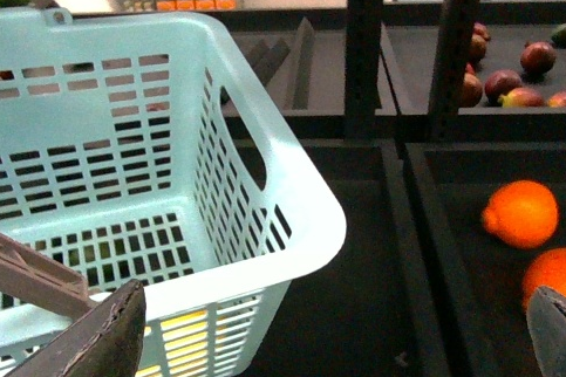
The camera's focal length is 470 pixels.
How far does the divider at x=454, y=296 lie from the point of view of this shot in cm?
48.0 cm
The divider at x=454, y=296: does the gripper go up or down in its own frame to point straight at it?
down
